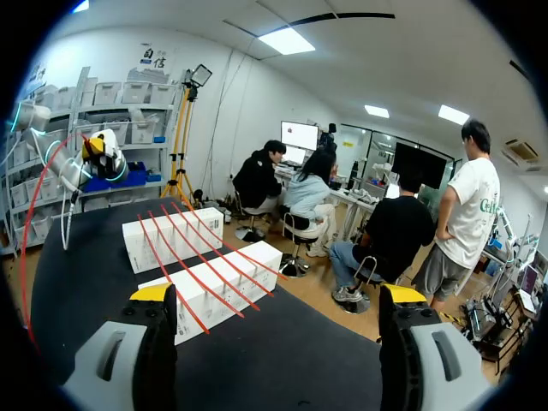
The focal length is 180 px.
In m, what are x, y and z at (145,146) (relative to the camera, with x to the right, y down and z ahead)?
(-1.300, -0.609, 1.325)

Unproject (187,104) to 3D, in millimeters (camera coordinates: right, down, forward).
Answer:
(-1172, -1338, 1810)

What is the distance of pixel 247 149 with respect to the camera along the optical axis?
308.0 cm

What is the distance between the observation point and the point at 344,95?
3.375 metres

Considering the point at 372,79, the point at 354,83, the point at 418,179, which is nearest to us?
the point at 418,179

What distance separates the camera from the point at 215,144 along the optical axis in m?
2.570

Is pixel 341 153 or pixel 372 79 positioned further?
pixel 341 153

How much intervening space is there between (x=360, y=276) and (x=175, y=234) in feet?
4.012

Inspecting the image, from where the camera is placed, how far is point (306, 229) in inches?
52.94

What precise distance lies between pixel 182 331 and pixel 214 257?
0.881 feet

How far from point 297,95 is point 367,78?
1754mm

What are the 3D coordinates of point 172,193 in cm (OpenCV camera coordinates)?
(-117.3, -18.1, 174.6)

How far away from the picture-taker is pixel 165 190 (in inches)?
65.03

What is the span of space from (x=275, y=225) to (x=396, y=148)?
5.885ft

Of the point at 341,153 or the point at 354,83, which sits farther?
the point at 341,153

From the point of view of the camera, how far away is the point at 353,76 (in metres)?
2.313

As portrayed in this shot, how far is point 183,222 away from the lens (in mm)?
399

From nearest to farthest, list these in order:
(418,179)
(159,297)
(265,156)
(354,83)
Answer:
(159,297) → (418,179) → (265,156) → (354,83)

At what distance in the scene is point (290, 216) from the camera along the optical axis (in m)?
1.362

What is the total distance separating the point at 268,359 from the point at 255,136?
10.887ft

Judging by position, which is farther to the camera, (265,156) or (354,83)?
(354,83)

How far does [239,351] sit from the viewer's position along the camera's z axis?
0.236 m

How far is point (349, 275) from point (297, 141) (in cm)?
191.2
